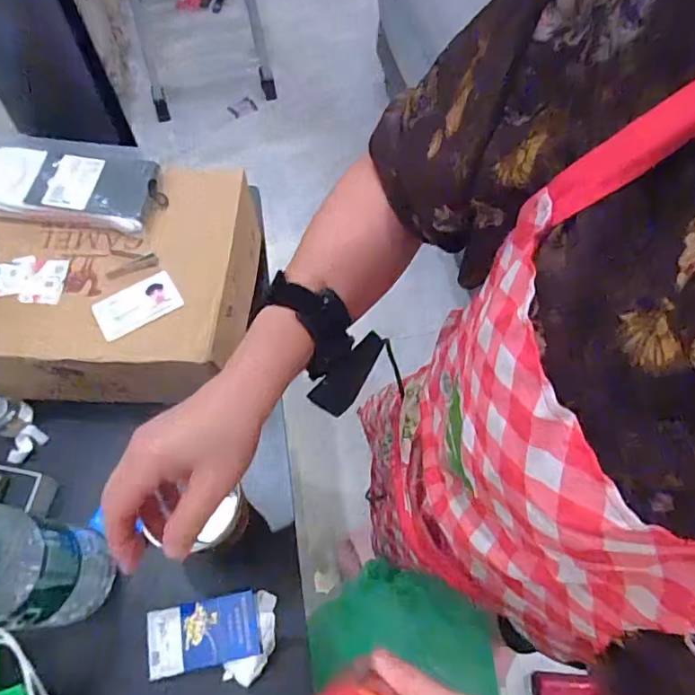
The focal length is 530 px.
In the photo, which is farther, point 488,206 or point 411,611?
point 411,611

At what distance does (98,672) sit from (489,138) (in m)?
0.59

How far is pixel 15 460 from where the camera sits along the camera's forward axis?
55.4 centimetres

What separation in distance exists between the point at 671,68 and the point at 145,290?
0.47 metres

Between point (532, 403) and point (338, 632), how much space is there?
500 millimetres

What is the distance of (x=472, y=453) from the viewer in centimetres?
29.8

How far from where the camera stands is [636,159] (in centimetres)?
19.1

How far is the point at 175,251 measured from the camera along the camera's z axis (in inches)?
21.60

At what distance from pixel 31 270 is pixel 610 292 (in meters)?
0.54

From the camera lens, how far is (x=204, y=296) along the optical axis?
1.748 ft

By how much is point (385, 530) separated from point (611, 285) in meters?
0.50

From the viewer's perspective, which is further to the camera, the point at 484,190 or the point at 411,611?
the point at 411,611

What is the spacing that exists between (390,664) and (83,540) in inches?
12.74

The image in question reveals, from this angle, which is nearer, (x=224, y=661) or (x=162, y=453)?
(x=162, y=453)

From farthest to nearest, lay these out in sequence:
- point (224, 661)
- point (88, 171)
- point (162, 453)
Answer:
1. point (88, 171)
2. point (224, 661)
3. point (162, 453)

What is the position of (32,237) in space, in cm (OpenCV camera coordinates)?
(-32.7, -11.5, 53.7)

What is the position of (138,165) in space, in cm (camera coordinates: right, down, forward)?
(-22.4, -19.5, 55.2)

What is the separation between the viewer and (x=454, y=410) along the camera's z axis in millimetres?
340

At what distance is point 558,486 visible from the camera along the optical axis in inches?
8.70

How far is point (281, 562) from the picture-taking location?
1.790 ft

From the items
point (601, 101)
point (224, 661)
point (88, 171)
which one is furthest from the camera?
point (88, 171)

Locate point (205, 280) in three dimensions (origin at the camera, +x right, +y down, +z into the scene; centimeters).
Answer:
(-14.8, -7.0, 54.1)

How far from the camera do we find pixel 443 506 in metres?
0.40
